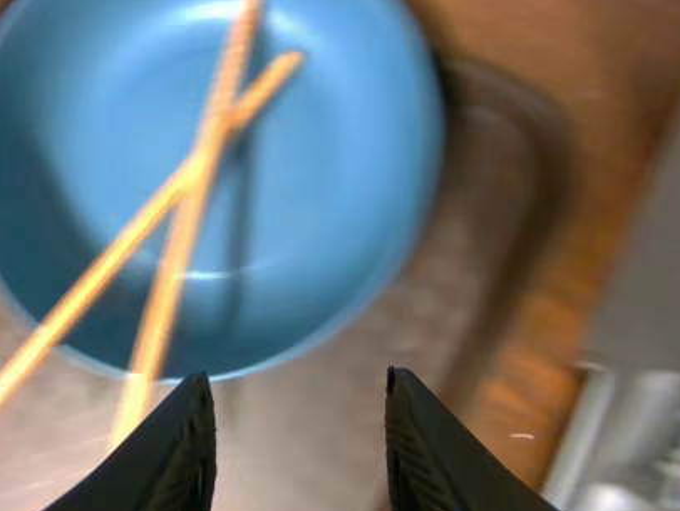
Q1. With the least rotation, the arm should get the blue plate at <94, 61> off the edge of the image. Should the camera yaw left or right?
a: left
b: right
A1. b

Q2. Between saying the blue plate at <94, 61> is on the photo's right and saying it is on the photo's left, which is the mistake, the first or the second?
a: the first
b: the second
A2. a

